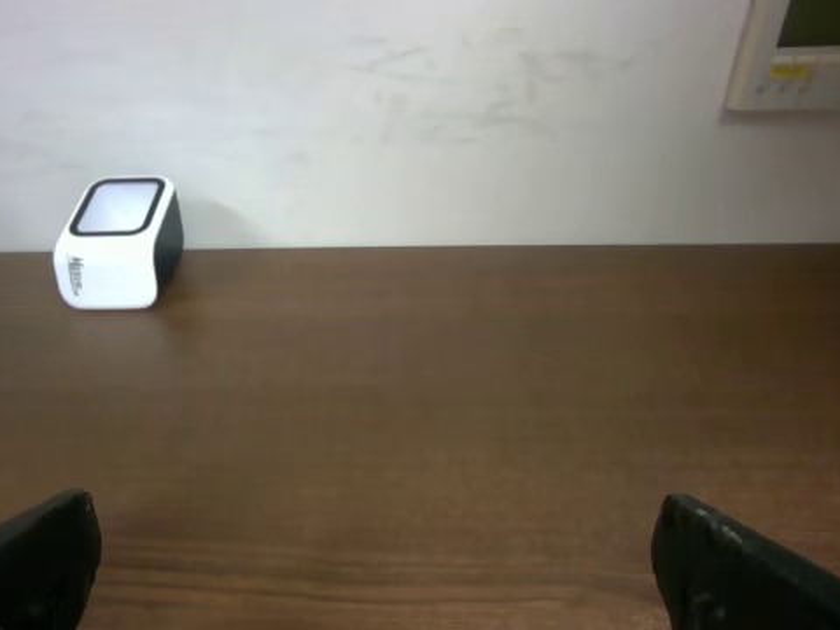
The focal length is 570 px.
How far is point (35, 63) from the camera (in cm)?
55.1
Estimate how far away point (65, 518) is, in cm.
8.6
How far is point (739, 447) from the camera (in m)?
0.35
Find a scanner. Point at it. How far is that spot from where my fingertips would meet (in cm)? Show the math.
Where the fingertips would meet: at (371, 521), depth ~ 9.5 cm
Scanner: at (119, 244), depth ~ 49.6 cm
Forward = object depth - fingertip depth = 49.6 - 9.5 = 40.1 cm
Right of the fingertips ~ -22.2 cm
Down from the fingertips ~ -9.5 cm
Distance = sqrt(forward**2 + right**2 + down**2) = sqrt(40.1**2 + (-22.2)**2 + (-9.5)**2) = 46.8 cm
